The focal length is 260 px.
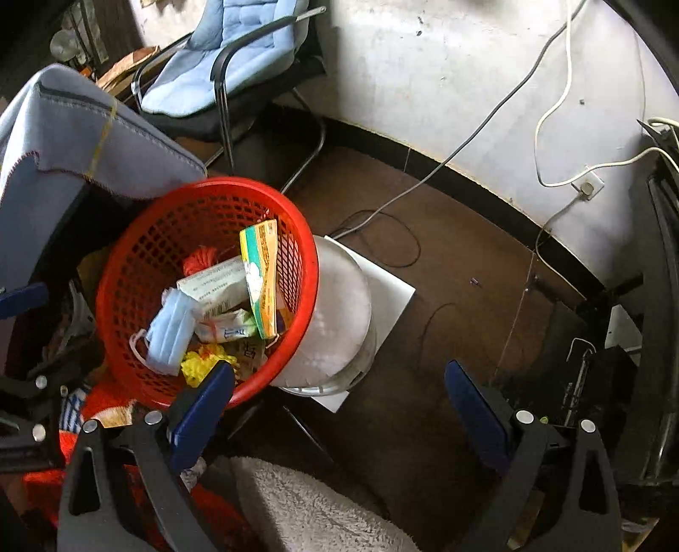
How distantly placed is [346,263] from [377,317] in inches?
10.01

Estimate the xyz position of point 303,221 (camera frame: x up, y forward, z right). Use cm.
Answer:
(5.4, 20.3, -2.9)

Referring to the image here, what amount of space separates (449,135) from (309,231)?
752 mm

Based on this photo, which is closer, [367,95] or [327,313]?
[327,313]

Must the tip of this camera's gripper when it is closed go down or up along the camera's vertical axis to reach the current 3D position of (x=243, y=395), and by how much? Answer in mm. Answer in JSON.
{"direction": "down", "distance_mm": 32}

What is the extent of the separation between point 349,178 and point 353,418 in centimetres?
81.6

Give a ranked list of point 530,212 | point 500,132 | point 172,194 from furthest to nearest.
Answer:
point 530,212, point 500,132, point 172,194

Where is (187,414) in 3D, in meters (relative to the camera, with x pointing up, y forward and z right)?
(-0.041, 0.067, -0.050)

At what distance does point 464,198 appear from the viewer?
0.857 metres

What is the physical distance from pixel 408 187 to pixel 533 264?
0.570 m

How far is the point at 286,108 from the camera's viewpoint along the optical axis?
0.935 meters

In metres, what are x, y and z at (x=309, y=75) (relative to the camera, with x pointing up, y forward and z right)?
(0.636, 0.581, -0.091)

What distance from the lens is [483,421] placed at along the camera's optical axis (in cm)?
7.0

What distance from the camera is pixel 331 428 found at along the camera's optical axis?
0.656m

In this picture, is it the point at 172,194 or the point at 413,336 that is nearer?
the point at 172,194

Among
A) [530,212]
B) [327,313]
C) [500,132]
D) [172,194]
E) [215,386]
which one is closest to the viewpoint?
[215,386]

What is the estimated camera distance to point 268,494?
16.0cm

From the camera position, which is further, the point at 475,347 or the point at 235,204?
the point at 475,347

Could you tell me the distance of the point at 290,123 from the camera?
1011 millimetres

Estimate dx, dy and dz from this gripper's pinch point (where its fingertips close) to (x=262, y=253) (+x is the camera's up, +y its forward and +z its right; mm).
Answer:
(68, 95, -70)

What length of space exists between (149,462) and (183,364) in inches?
6.73

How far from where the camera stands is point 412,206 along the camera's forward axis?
880 mm

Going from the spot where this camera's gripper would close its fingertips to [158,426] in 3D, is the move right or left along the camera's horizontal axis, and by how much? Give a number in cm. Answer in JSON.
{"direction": "left", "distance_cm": 5.7}

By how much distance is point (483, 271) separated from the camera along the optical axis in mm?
794

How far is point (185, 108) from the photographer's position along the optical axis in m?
0.444

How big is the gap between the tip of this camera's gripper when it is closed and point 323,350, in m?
0.214

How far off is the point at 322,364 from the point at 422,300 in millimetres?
520
